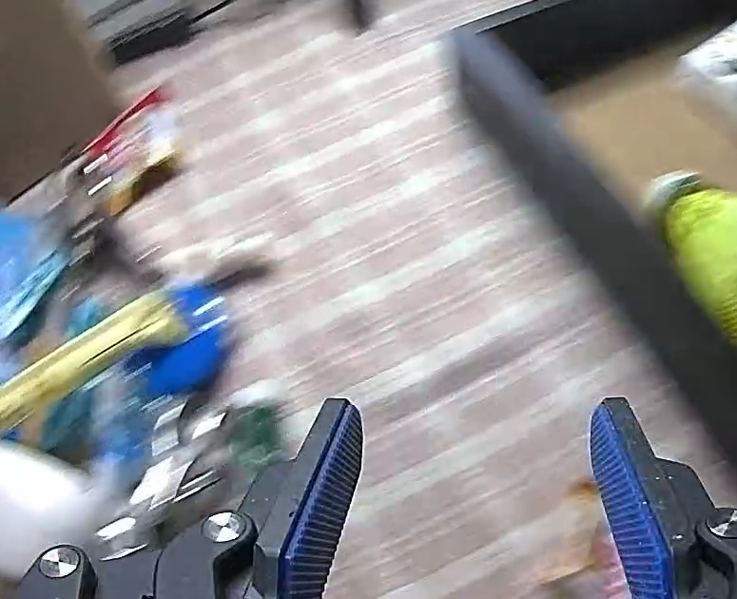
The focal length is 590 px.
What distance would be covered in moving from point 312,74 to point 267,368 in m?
0.168

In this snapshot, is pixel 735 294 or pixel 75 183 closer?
pixel 735 294

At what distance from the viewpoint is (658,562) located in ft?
0.220

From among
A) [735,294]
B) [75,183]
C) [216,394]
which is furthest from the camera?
[75,183]

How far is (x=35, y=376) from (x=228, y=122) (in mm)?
169

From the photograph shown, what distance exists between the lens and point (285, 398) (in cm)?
23.7

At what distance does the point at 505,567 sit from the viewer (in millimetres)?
196

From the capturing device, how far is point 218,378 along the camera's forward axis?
24.4 cm

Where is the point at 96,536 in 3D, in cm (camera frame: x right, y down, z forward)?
(-10.9, 9.1, 19.7)

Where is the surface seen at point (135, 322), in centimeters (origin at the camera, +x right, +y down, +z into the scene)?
(-9.6, 1.1, 22.8)

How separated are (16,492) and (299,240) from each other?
6.57 inches

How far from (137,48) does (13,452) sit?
26.3 centimetres

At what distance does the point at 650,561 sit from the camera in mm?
70

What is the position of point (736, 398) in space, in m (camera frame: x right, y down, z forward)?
(0.121, 0.036, 0.166)

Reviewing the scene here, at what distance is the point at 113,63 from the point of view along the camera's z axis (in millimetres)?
346

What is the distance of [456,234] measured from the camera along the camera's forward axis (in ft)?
0.839

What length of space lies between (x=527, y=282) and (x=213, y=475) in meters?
0.151

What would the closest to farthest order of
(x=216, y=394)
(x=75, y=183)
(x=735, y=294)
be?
(x=735, y=294)
(x=216, y=394)
(x=75, y=183)

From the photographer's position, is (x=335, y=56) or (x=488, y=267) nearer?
(x=488, y=267)

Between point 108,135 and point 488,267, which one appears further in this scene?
point 108,135

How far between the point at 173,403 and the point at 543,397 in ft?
0.481

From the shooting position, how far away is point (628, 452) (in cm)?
9.0

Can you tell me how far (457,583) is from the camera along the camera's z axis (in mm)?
196
